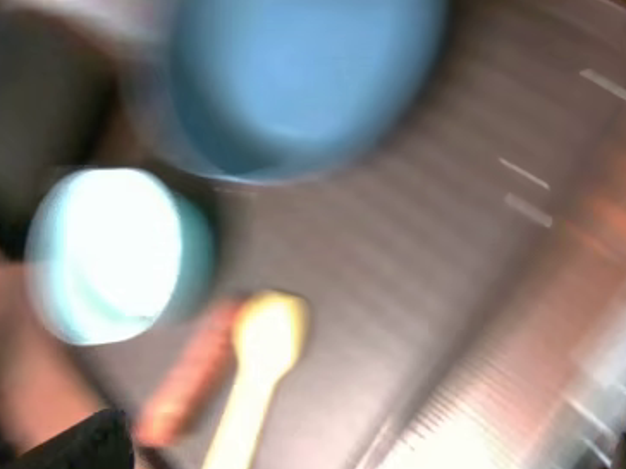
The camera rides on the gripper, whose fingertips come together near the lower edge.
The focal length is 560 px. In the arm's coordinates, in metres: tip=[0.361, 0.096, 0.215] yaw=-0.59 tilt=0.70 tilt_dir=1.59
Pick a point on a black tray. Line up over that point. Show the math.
Black tray: pixel (394, 239)
Spot straight below the gripper: (550, 367)
Offset right in the image ≈ -0.089 m
Offset up in the image ≈ 0.074 m
Image right, in the arm's axes = (cos(yaw), sin(yaw)) = (cos(-0.59), sin(-0.59)) = (0.831, -0.556)
Image up, in the arm's axes = (-sin(yaw), cos(yaw)) = (0.556, 0.831)
Move = offset right × image right + offset up × image up = -0.089 × (0.831, -0.556) + 0.074 × (0.556, 0.831) = (-0.033, 0.111) m
Target = tip + move = (0.361, 0.096) + (-0.033, 0.111) = (0.328, 0.207) m
Distance to move = √((-0.033)² + 0.111²) = 0.116 m
Lined up to begin with (within 0.02 m)? 0.116 ≥ 0.02, so no
